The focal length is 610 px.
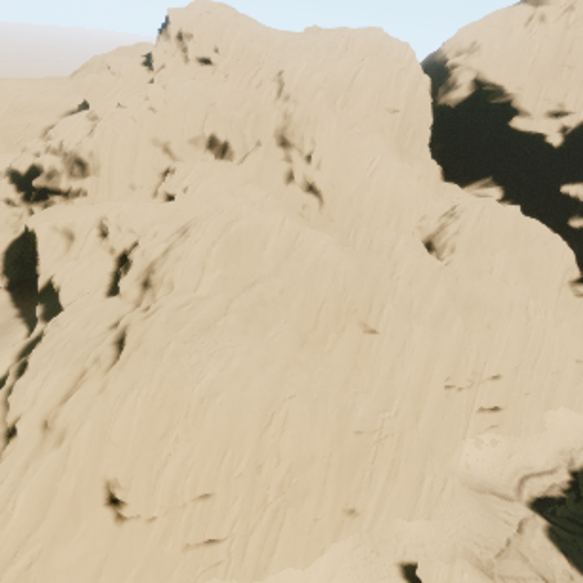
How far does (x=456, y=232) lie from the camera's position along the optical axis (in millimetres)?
54180

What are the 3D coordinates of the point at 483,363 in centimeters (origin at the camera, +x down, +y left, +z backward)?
(528, -1412, -4630)

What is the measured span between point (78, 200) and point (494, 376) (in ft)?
122

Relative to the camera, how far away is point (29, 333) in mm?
42879

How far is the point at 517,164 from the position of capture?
64126mm

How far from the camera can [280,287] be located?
127 feet

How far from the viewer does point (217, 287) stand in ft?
119

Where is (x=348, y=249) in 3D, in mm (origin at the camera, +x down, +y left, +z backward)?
(-3225, -4146, -45897)

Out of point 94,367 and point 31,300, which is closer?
point 94,367

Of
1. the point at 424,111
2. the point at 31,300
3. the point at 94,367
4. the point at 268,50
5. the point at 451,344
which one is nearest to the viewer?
the point at 94,367

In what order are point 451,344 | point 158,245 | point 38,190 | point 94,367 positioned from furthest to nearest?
point 38,190, point 451,344, point 158,245, point 94,367

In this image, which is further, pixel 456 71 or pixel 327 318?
pixel 456 71

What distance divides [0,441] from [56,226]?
65.8 ft

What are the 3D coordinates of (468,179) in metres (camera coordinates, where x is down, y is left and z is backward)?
(-12.37, -19.08, -67.12)

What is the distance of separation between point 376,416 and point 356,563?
8.32 metres

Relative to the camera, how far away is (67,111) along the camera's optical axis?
69.5 metres

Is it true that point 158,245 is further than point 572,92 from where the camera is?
No

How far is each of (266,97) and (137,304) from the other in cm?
2737

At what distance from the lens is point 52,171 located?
176 feet

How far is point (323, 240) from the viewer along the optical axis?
44081 mm

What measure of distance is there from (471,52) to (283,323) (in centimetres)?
4343

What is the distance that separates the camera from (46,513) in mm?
28211

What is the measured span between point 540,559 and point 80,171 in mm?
44945
